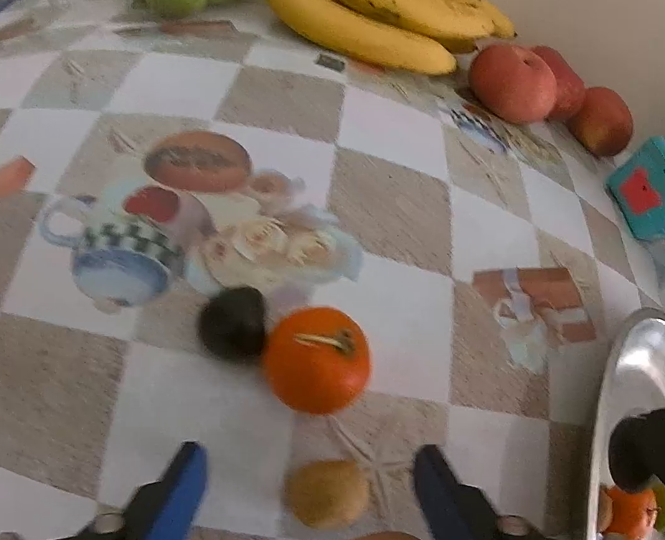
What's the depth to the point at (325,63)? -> About 239 millimeters.
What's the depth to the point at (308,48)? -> About 246 millimeters.
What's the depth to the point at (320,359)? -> About 113 millimeters.
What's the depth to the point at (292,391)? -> About 114 millimeters.
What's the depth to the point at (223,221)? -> About 161 millimeters.
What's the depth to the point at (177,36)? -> About 223 millimeters.
